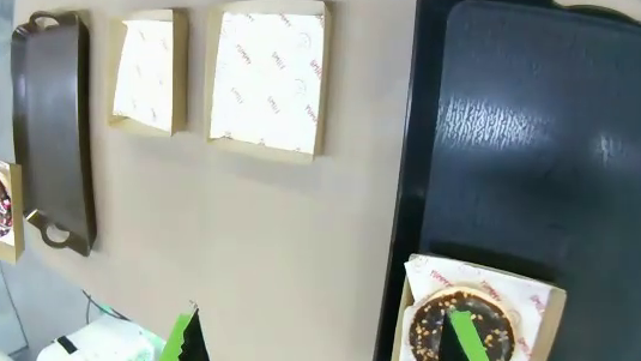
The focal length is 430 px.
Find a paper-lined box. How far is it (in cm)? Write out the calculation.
Location: (266, 43)
Opposite edges: (260, 156), (271, 1)
Size in the image = sqrt((271 - 260)**2 + (156 - 1)**2) = 155 px
True size ~ 15.8 cm
Distance from the camera = focal length * true size / size in the image = 430 * 15.8 / 155 = 43.8 cm
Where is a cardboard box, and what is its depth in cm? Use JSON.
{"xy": [170, 124], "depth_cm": 46.6}
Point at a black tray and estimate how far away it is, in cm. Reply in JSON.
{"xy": [548, 166], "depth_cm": 30.4}
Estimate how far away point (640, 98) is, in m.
0.25
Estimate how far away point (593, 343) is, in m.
0.31
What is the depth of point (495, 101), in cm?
31.3
